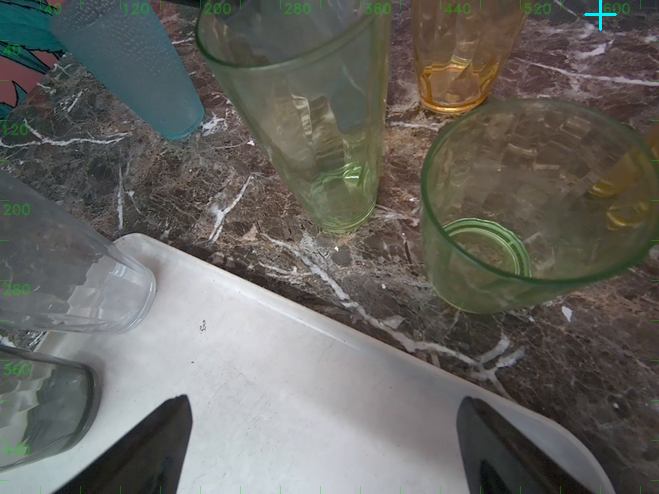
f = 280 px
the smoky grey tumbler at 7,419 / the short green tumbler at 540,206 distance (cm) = 32.7
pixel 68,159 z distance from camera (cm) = 34.2
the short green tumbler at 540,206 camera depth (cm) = 16.2
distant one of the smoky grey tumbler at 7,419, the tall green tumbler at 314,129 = smoky grey tumbler
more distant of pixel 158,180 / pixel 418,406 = pixel 158,180
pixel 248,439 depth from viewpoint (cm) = 17.5
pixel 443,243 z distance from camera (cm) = 11.6
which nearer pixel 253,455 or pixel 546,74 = pixel 253,455
